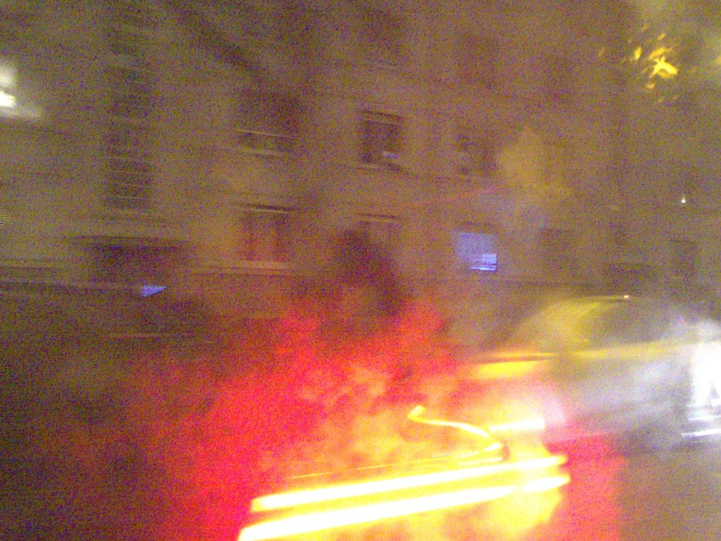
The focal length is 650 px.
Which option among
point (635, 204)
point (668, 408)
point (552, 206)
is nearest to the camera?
point (668, 408)

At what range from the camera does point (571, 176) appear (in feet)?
76.2

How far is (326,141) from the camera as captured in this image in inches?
755

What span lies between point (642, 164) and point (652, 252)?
11.1 feet

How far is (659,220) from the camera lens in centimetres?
2495

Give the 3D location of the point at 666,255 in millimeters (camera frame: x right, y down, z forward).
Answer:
(12456, -605, 25138)

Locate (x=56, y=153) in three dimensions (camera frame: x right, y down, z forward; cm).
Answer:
(-713, -265, 1630)

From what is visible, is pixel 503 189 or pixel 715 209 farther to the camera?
pixel 715 209

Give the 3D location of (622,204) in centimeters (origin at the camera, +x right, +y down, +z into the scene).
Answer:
(1044, -256, 2481)

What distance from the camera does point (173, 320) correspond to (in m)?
1.66

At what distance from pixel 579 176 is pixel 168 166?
1421 cm

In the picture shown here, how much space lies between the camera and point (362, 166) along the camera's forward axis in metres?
19.6

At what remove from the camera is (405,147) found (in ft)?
66.4

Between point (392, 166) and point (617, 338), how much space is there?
14450 millimetres

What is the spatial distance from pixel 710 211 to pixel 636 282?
5.33 m

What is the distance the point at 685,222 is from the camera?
25.7 m

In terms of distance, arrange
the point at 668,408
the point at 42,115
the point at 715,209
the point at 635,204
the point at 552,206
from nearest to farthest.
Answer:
the point at 668,408 → the point at 42,115 → the point at 552,206 → the point at 635,204 → the point at 715,209

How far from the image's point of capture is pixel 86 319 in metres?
1.76

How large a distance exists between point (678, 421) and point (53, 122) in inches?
598

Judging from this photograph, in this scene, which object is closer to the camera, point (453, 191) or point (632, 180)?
point (453, 191)

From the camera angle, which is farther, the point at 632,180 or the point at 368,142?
the point at 632,180

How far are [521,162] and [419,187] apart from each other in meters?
4.20

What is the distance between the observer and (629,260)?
24.6 meters
